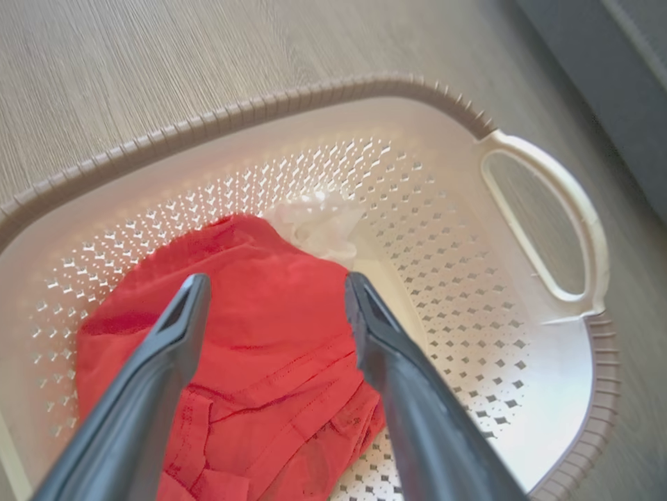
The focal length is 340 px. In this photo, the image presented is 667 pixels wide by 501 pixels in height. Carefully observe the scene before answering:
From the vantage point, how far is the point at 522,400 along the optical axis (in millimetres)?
219

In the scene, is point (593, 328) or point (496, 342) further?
point (496, 342)

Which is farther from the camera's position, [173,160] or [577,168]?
[577,168]

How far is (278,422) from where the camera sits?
232 mm

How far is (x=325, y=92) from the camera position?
0.173 meters

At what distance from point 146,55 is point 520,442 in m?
0.438

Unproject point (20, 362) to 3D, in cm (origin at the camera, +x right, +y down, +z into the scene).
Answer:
(-14.7, 5.3, 14.1)

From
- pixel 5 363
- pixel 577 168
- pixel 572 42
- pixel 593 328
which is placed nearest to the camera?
pixel 5 363

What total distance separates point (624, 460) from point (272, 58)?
56.3cm

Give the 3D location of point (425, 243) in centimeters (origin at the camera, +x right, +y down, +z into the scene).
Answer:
(7.2, -0.6, 28.2)

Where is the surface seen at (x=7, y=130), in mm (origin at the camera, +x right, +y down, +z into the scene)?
(-297, -110, 263)

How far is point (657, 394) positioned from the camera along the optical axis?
41.1 centimetres

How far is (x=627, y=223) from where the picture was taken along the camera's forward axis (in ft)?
1.501

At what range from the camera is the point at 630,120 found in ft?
1.272

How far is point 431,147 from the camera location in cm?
22.6

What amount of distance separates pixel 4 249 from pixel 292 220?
19.6 centimetres

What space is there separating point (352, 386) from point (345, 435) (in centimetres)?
3.2

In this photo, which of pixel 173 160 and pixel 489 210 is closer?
pixel 173 160

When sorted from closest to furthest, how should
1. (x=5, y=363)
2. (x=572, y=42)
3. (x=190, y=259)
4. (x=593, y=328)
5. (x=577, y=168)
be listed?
(x=5, y=363)
(x=593, y=328)
(x=190, y=259)
(x=572, y=42)
(x=577, y=168)

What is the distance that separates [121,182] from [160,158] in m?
0.021

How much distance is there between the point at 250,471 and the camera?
8.31 inches

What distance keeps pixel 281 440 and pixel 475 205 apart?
201mm

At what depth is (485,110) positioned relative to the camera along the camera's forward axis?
429 mm
